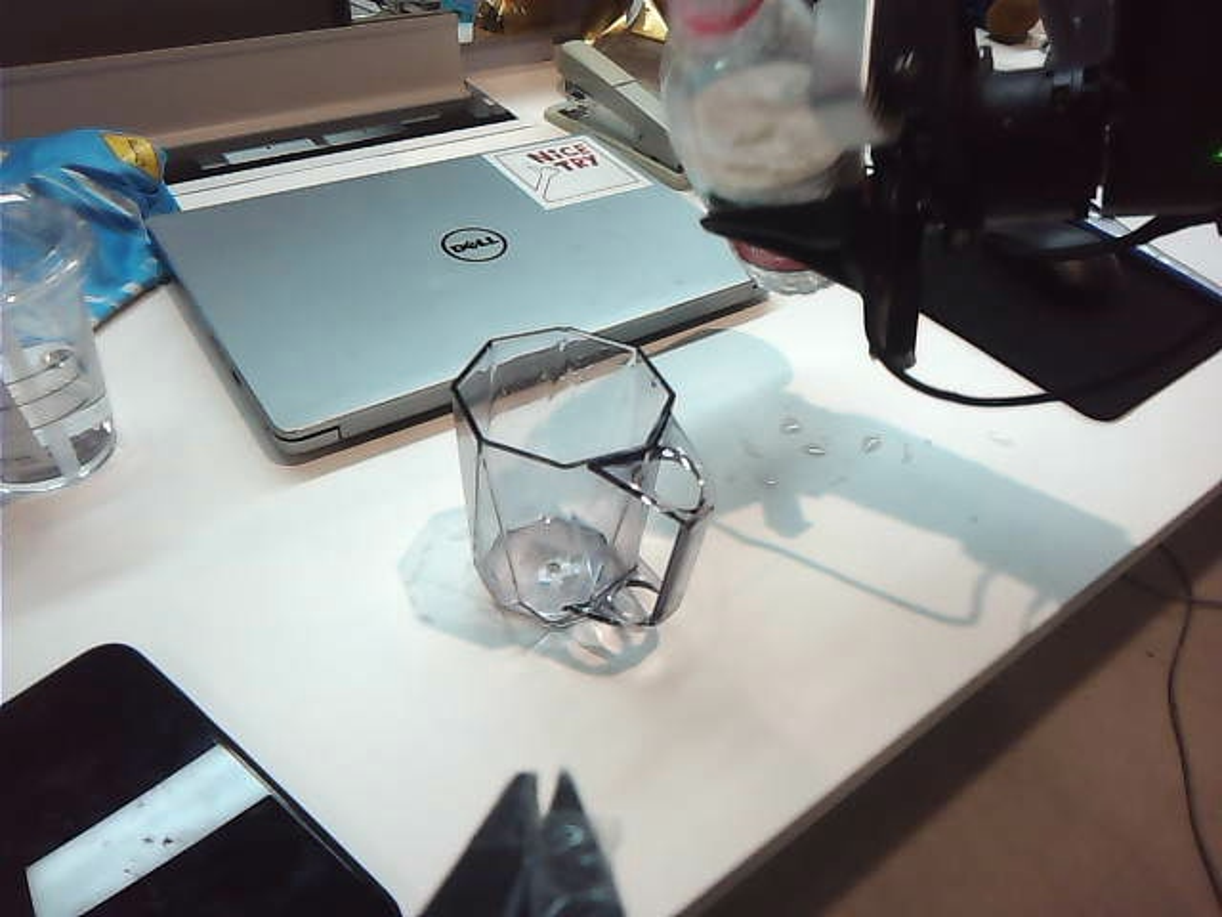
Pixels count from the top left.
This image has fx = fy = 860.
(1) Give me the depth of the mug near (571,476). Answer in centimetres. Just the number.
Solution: 29.3
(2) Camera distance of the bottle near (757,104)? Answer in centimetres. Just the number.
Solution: 31.1
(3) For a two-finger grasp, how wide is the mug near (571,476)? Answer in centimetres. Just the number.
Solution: 8.8
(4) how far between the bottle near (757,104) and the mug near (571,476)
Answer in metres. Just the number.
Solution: 0.149
